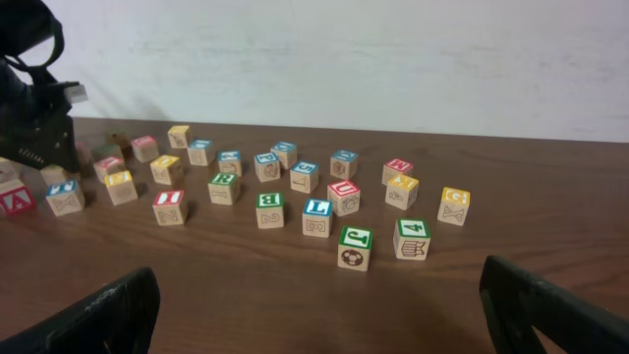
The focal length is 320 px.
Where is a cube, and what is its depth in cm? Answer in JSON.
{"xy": [357, 237], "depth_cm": 31.5}
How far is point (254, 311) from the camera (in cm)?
27.9
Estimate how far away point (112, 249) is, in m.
0.345
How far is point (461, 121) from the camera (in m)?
0.584
